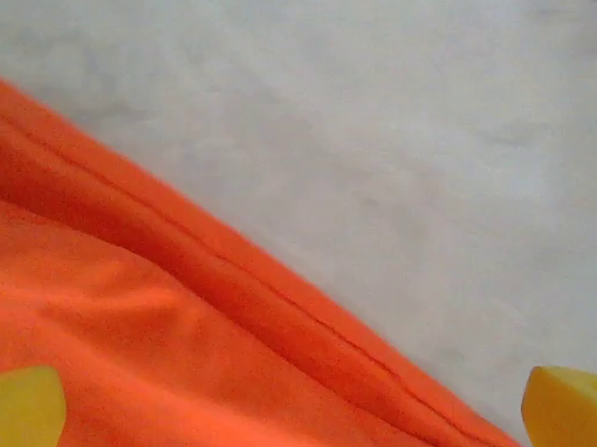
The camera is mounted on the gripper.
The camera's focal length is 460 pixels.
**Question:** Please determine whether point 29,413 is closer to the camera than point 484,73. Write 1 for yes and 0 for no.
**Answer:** 1

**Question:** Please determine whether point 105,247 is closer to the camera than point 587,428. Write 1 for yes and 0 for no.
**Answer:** 0

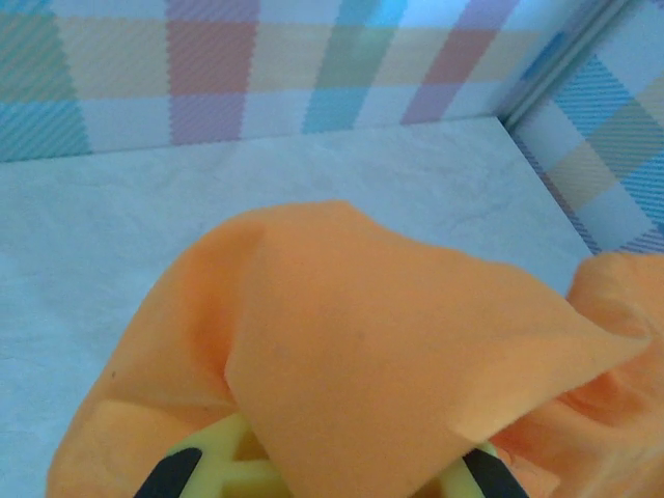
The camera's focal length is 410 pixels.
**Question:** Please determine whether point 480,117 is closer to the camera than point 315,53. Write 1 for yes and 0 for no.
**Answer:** 0

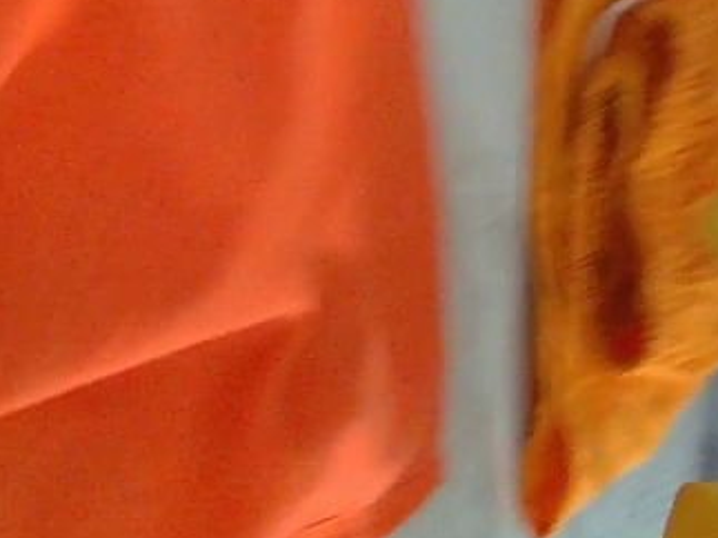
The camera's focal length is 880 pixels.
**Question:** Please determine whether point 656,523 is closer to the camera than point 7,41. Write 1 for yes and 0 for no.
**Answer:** 0

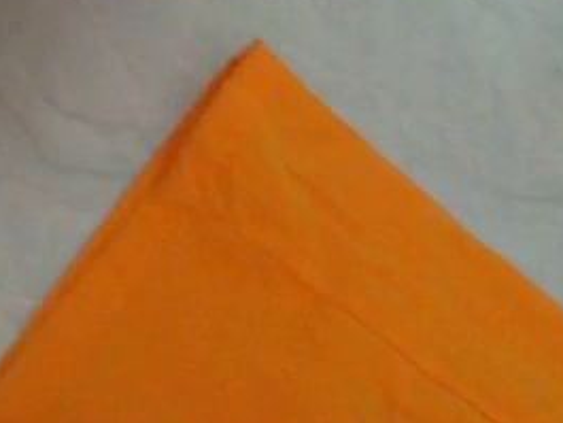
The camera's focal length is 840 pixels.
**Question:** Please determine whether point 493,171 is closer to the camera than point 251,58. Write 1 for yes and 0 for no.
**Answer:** 0

